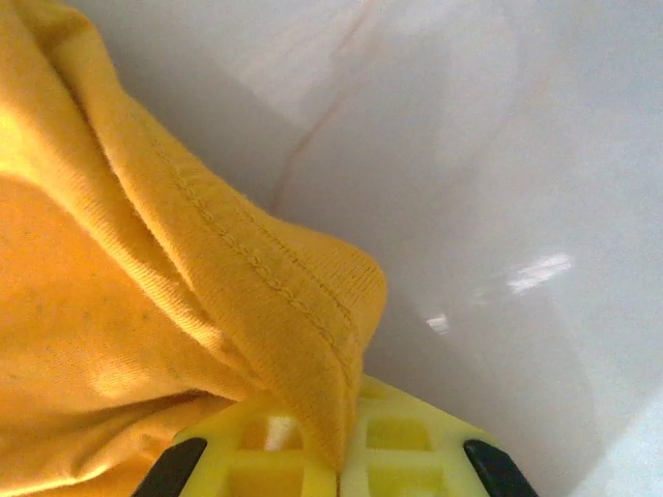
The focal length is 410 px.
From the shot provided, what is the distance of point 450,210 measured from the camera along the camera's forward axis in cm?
10.9

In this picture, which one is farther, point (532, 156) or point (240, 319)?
point (532, 156)

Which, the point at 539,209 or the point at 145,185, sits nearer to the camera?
the point at 145,185

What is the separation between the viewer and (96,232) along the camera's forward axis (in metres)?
0.09

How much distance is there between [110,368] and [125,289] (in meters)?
0.02

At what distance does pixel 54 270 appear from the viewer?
0.11m

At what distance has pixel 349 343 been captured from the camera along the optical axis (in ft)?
0.25

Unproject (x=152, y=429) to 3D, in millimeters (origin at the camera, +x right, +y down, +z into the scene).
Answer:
(-49, 50, 113)

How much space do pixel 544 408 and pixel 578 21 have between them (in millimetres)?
109

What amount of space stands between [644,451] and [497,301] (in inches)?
2.86

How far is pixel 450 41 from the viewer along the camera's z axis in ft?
0.31

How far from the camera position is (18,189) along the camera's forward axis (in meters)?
0.10

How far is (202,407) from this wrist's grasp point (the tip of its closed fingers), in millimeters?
42

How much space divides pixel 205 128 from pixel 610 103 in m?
0.10

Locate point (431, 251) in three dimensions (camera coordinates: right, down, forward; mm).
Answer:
(28, 1, 113)

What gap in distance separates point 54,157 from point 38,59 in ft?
0.08

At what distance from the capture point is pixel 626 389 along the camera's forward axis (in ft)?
0.40

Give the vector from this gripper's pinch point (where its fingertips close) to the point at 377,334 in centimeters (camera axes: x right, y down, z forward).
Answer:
(1.3, -0.7, 3.1)

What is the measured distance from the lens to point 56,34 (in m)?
0.09

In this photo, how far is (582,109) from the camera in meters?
0.10

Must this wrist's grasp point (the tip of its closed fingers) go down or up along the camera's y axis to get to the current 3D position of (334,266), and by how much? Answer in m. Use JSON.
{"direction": "up", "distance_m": 0.030}

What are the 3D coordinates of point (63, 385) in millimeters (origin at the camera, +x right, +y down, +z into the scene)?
(-75, 39, 113)

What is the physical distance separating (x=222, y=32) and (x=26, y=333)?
0.10 meters

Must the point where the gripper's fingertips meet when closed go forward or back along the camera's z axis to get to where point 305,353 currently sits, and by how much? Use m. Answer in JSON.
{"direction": "back", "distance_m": 0.021}
